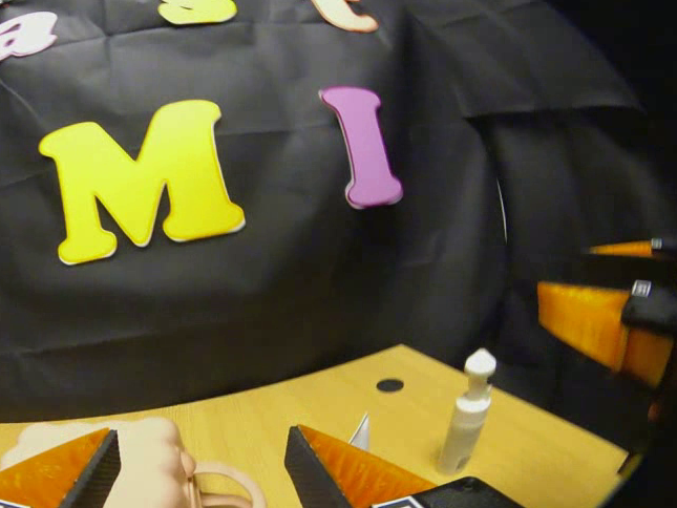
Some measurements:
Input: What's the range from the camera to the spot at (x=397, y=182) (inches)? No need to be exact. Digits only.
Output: 26
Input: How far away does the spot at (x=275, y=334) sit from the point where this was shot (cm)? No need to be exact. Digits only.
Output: 56
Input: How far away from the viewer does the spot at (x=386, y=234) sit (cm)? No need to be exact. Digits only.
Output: 66
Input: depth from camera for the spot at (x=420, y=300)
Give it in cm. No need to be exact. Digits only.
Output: 69
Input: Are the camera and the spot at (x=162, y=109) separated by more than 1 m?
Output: No.
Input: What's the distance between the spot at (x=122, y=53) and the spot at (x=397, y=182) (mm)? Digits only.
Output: 611
